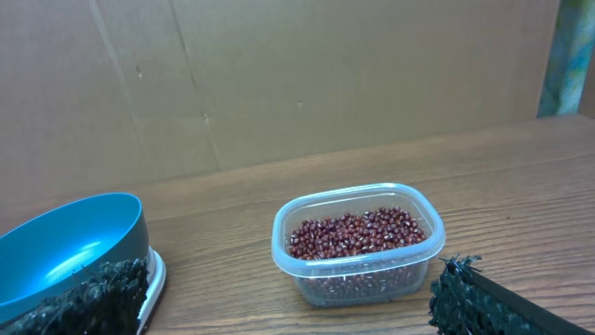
Laterally, the blue scoop at pixel (87, 234) lies away from the gripper tips by twenty-seven centimetres to the left.
To reach the bowl at pixel (368, 278), the hand has to go right.
In tool coordinates, the vertical delta from the gripper's pointing axis to the bowl at pixel (368, 278) is thirteen centimetres down.
The fingertips would draw level with the blue scoop at pixel (87, 234) after a forward move of twenty-four centimetres.
In the pointing direction, the distance still to close between the jaws and the bowl at pixel (368, 278) is thirteen centimetres.
